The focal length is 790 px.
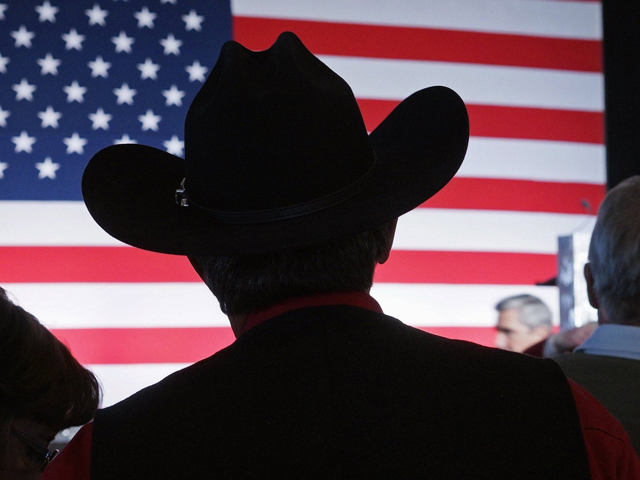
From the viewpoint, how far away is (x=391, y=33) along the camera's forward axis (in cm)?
376

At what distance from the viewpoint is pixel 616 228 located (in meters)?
1.24

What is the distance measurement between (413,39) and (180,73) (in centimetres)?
112

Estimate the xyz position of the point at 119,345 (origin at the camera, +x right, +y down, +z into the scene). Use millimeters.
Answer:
(-844, 445, 3307)

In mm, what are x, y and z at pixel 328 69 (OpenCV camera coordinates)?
(10, -192, 891)

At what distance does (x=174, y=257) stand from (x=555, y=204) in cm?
185

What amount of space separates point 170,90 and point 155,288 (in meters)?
0.89

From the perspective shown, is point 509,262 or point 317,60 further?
point 509,262

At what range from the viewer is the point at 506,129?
3843mm

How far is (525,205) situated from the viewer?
3.82 meters

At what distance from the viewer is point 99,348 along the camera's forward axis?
3291 mm

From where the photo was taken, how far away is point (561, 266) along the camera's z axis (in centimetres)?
282

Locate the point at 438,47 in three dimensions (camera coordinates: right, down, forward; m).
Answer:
(0.57, -0.93, 3.81)

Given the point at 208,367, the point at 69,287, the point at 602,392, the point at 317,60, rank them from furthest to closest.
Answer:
the point at 69,287, the point at 602,392, the point at 317,60, the point at 208,367

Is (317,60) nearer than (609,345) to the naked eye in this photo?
Yes

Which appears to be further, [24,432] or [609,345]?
[609,345]

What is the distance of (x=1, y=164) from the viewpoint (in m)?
3.29

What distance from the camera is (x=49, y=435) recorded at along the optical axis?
100cm

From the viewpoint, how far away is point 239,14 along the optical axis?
3.65 meters

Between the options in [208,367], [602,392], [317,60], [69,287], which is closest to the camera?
[208,367]

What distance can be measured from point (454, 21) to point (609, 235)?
280 cm

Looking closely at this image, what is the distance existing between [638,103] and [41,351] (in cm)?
395

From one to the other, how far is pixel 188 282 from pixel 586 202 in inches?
78.3
